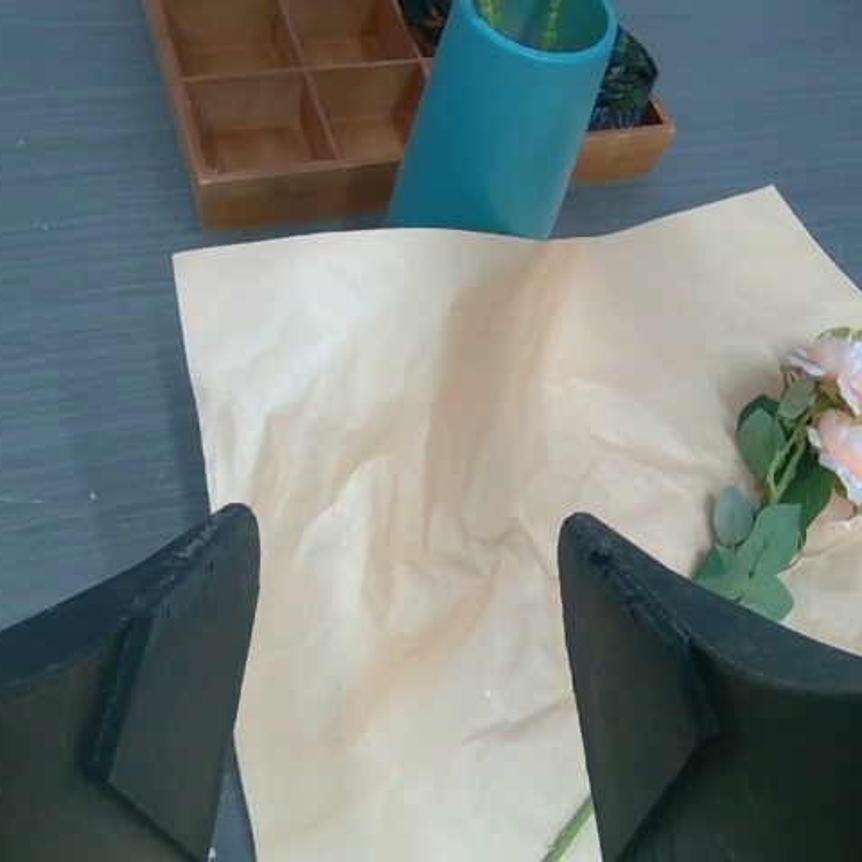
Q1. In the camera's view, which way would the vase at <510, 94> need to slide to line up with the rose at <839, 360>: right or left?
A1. Right.

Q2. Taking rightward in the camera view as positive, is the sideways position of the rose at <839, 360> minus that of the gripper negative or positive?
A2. Positive.

